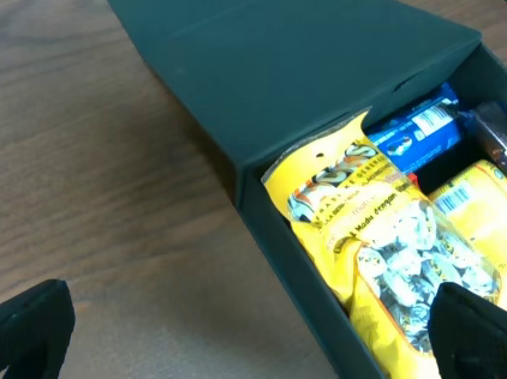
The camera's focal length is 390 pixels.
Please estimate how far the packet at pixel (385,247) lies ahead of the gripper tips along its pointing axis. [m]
It's 0.109 meters.

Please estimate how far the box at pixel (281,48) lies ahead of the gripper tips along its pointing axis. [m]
It's 0.236 meters.

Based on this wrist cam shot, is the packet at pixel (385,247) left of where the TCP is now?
no

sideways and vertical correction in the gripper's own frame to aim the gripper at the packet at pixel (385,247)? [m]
It's 0.079 meters right and 0.070 meters down in the gripper's frame.

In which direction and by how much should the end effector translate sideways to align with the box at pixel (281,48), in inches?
Approximately 1.0 inches right.

